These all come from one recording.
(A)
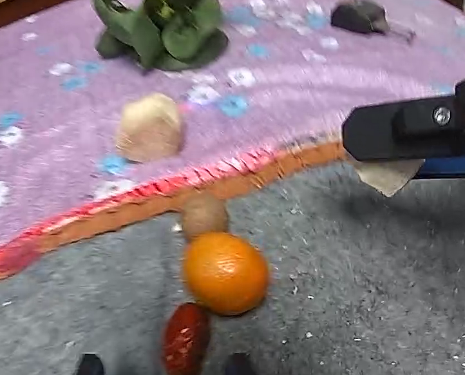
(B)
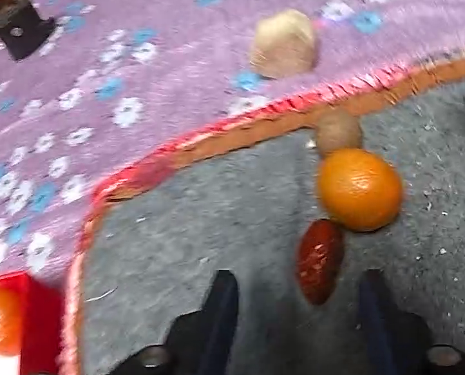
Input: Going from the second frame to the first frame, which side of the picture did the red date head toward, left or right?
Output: left
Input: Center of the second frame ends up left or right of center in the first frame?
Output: left
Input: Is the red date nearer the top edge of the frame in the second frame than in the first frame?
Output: yes
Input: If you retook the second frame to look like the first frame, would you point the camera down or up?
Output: up
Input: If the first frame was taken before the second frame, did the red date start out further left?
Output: yes
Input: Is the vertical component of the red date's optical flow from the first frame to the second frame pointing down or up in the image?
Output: up
